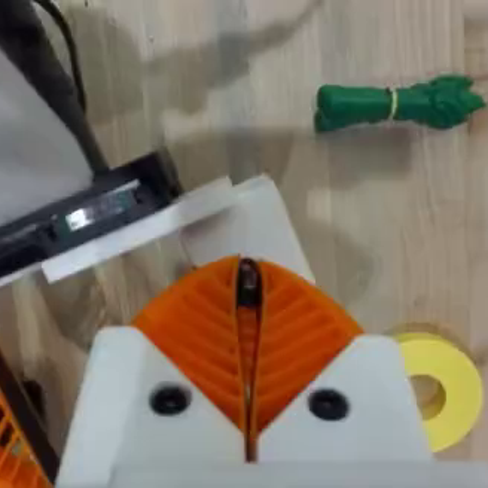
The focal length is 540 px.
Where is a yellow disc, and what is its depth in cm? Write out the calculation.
Position in the image: (436, 362)
Endpoints: (430, 333), (463, 437)
Span in pixels = √((463 − 430)² + (437 − 333)²) = 109 px
True span ≈ 8.1 cm
Depth = focal length × true span / span in pixels = 540 × 8.1 / 109 = 40.1 cm
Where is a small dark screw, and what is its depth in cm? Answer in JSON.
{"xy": [326, 400], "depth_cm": 14.3}
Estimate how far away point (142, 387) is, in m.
0.141
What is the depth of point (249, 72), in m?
0.358
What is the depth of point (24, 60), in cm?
18.1
